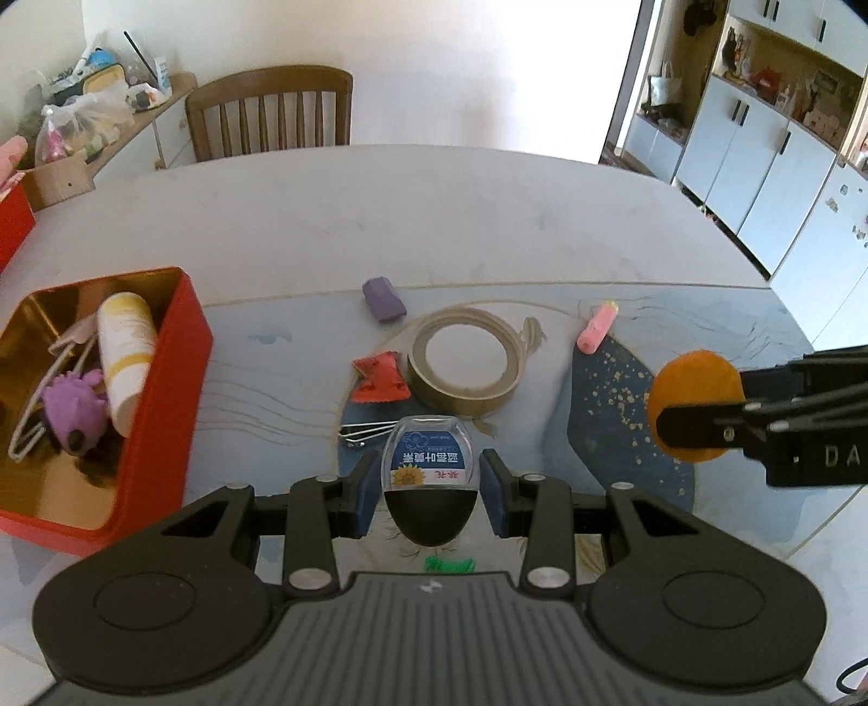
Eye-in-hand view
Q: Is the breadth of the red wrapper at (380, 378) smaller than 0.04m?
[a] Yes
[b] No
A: [a] Yes
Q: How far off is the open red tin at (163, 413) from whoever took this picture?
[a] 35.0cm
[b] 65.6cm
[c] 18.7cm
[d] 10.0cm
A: [c] 18.7cm
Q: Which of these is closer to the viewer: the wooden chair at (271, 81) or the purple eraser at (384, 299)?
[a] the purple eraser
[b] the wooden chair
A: [a] the purple eraser
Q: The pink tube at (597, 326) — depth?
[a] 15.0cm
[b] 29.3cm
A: [b] 29.3cm
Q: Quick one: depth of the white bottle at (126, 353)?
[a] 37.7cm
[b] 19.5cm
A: [b] 19.5cm
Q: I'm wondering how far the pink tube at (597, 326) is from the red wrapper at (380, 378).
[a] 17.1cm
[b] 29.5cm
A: [a] 17.1cm
